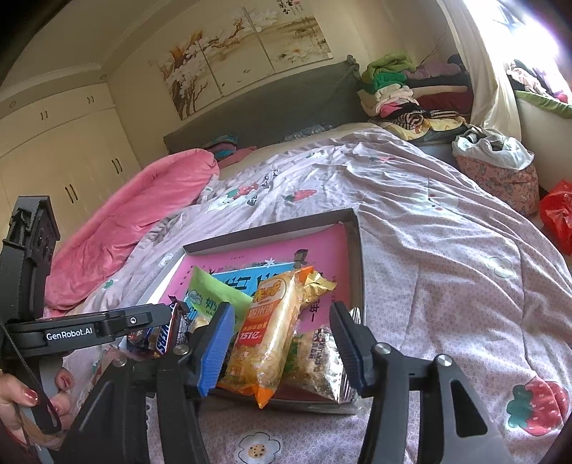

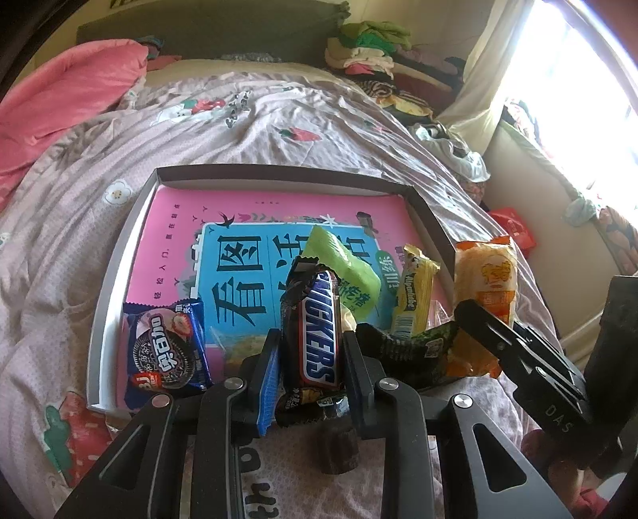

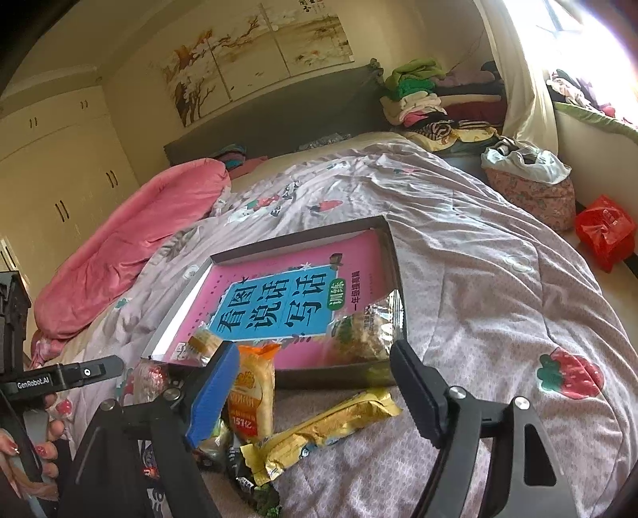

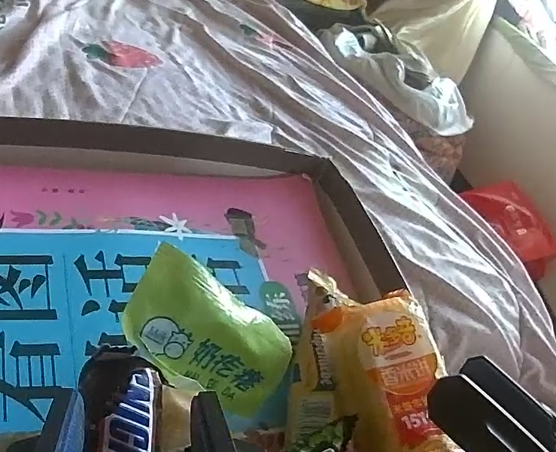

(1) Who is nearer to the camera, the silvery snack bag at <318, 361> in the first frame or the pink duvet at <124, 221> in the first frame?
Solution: It looks like the silvery snack bag is nearer.
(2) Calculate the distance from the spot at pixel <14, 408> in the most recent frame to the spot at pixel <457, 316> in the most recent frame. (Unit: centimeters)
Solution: The distance is about 28.3 centimeters.
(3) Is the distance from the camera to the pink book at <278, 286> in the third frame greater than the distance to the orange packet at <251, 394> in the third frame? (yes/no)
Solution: Yes
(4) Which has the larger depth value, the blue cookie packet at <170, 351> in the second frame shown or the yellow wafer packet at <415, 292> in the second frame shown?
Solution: The yellow wafer packet, I'd say.
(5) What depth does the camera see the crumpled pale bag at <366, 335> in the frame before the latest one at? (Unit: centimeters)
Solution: It's about 16.6 centimeters away.
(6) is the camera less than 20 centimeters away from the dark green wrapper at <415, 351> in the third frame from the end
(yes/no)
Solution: Yes
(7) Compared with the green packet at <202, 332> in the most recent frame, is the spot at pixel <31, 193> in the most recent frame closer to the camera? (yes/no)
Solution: No
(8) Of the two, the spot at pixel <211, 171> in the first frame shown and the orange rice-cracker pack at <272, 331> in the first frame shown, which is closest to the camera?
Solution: The orange rice-cracker pack at <272, 331> in the first frame shown is nearer the lens.
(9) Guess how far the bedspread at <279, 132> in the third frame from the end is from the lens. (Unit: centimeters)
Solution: 36.9 centimeters.
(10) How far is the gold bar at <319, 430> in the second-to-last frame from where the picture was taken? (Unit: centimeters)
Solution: Approximately 13.6 centimeters.
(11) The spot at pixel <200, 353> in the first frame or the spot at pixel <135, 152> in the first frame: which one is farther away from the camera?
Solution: That would be the spot at pixel <135, 152> in the first frame.
